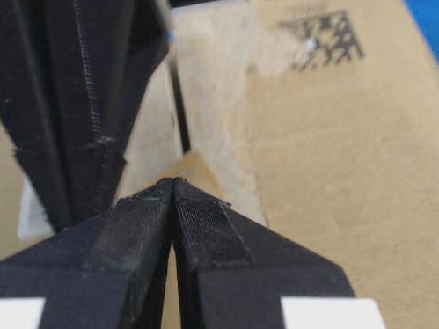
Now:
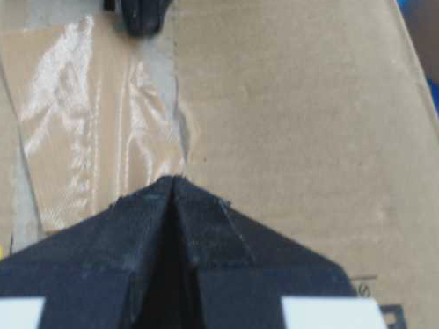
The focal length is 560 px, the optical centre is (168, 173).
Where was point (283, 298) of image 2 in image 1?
on the gripper
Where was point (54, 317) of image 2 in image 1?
on the gripper
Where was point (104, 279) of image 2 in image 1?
on the gripper
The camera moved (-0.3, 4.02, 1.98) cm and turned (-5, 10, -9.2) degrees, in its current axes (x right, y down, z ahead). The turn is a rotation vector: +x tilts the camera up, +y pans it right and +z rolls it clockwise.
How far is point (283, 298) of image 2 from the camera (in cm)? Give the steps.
Match in image 1: it moves with the camera, so can't triangulate
Estimated depth ≈ 6.8 cm
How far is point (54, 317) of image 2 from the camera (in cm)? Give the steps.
Match in image 1: it moves with the camera, so can't triangulate
Estimated depth ≈ 6.5 cm
